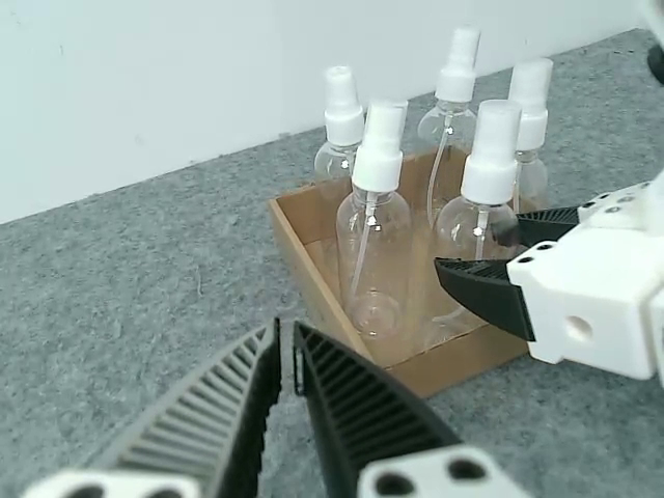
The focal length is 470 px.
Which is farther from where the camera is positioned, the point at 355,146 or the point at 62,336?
the point at 62,336

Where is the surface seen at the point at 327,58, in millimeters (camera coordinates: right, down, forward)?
(-3, -195, 475)

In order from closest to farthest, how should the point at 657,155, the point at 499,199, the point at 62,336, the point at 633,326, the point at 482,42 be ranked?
the point at 633,326 < the point at 499,199 < the point at 62,336 < the point at 657,155 < the point at 482,42

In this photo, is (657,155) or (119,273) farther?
(657,155)

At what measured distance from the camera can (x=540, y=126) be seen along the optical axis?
245mm

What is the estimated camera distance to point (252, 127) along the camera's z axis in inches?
18.93

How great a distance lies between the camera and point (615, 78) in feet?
1.78

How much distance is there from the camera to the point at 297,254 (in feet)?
0.94

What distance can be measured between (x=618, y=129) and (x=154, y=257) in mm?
447

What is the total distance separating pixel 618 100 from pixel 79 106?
0.53 m

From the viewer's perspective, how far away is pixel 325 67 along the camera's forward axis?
480mm

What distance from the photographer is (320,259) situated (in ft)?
1.15

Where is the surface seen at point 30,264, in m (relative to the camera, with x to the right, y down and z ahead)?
(-0.241, 0.010, 0.378)

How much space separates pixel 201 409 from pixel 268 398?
22 mm

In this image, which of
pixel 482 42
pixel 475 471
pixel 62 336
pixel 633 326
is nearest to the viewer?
pixel 475 471

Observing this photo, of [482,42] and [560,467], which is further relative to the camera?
[482,42]

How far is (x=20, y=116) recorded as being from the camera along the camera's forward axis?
383 mm

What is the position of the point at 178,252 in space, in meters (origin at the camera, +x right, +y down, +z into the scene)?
(-0.120, 0.001, 0.373)

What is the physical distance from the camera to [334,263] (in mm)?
346

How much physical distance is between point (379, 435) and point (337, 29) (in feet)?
1.48

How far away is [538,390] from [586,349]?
120 millimetres

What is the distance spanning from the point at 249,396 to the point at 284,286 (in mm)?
238

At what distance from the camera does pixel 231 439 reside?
0.276ft
